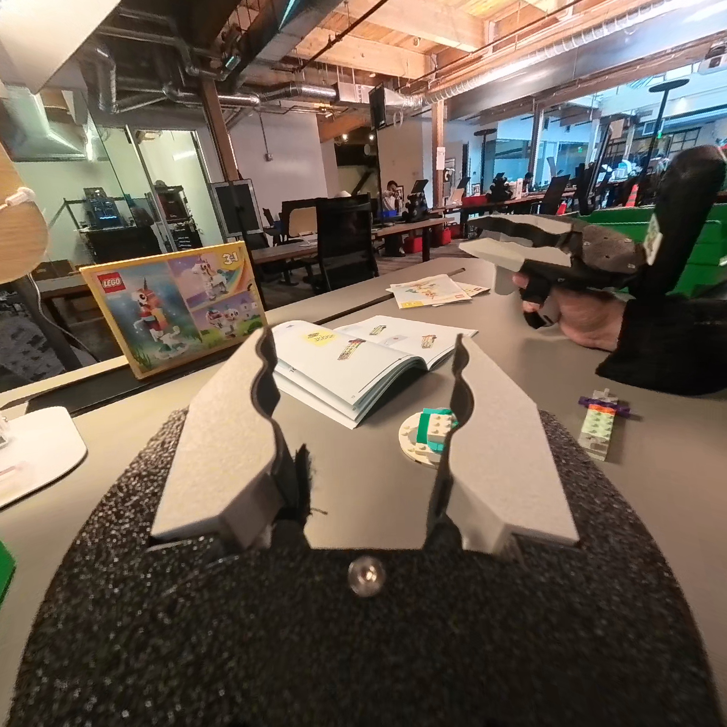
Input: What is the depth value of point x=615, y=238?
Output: 29.8 centimeters
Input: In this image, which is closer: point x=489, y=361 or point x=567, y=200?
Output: point x=489, y=361
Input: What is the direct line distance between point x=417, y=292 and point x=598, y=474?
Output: 56.1 centimeters
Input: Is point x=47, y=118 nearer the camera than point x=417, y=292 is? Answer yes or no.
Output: no
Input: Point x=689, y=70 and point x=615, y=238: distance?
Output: 749.8 centimeters
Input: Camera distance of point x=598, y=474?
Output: 7.1 centimeters
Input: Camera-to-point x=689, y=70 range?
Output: 450.4 centimeters
